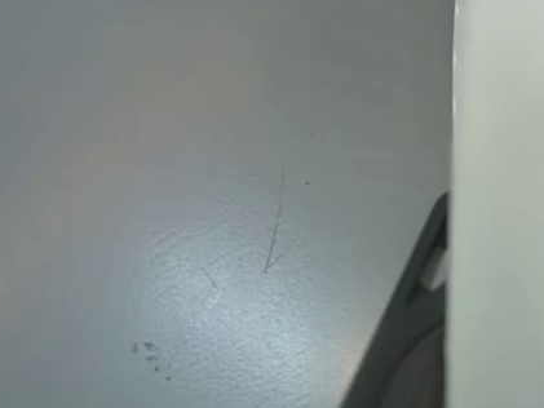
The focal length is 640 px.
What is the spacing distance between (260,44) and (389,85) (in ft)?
0.141

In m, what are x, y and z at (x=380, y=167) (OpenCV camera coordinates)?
(0.037, -0.013, 0.222)

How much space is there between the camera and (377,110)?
0.215 m

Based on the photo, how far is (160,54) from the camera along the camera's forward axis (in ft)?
0.696

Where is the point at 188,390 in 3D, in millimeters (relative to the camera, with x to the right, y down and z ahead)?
(-29, 68, 256)

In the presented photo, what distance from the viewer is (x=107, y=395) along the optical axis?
25.6 centimetres

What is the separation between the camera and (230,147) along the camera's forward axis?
22.2 centimetres

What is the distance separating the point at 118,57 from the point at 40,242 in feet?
0.218

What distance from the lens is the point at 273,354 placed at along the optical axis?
250 millimetres

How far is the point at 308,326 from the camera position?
9.66 inches

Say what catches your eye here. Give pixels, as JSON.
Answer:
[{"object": "white loop handle", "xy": [509, 52]}]

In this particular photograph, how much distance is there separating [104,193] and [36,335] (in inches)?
2.23

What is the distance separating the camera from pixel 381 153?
22.0 cm

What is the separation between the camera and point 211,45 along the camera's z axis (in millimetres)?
210

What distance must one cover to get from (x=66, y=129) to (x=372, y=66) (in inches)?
3.80
